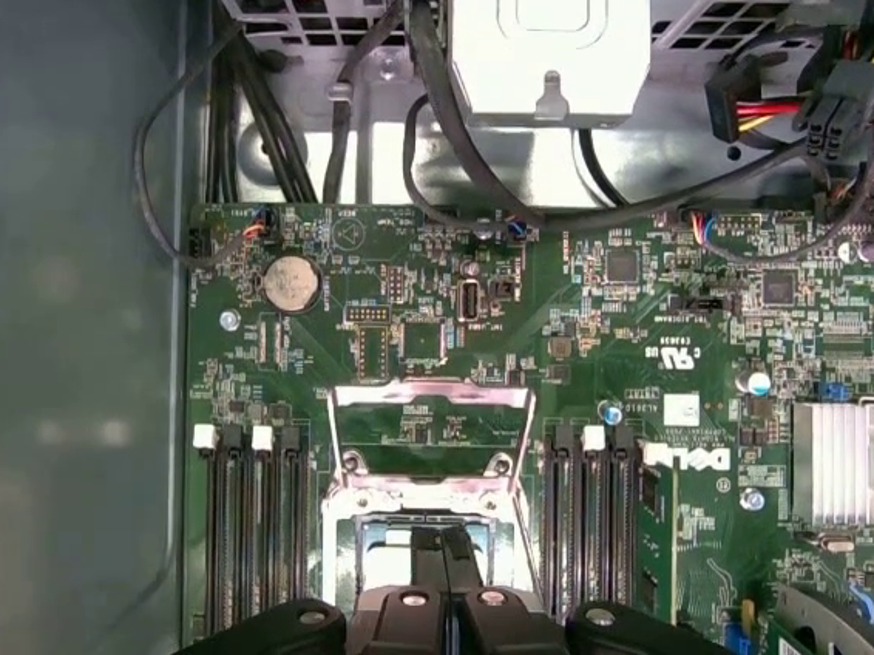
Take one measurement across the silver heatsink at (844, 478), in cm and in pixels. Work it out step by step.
Real size ≈ 4.2 cm
Edge pixels: (844, 403), (844, 524)
Apparent size = 524 - 403 = 121 px
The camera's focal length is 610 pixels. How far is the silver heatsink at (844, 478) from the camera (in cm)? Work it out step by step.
Distance = focal length × real size / apparent size = 610 × 4.2 / 121 = 21.2 cm
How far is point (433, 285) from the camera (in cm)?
22.8
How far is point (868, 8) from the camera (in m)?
0.142
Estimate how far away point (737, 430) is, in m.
0.225
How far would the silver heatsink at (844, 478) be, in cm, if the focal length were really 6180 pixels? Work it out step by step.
Distance = focal length × real size / apparent size = 6180 × 4.2 / 121 = 214.5 cm
